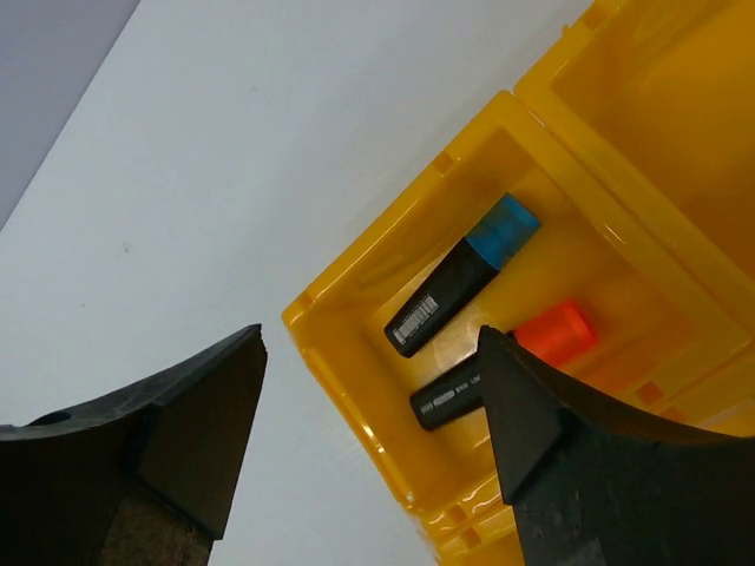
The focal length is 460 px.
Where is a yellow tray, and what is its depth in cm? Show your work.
Pixel: (664, 291)
Endpoints: (480, 112), (685, 420)
Apparent size = √((685 − 480)² + (420 − 112)²) = 370 px
True size ≈ 12.8 cm
Depth = focal length × true size ÷ apparent size = 460 × 12.8 ÷ 370 = 15.9 cm
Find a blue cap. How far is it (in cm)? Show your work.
Pixel: (510, 224)
Endpoints: (480, 256), (524, 208)
Apparent size = √((524 − 480)² + (256 − 208)²) = 65 px
True size ≈ 3.2 cm
Depth = focal length × true size ÷ apparent size = 460 × 3.2 ÷ 65 = 22.6 cm
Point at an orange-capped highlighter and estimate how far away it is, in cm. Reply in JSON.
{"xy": [559, 335], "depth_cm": 21.0}
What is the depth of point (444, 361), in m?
0.263
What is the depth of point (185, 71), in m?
0.355
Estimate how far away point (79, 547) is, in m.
0.066
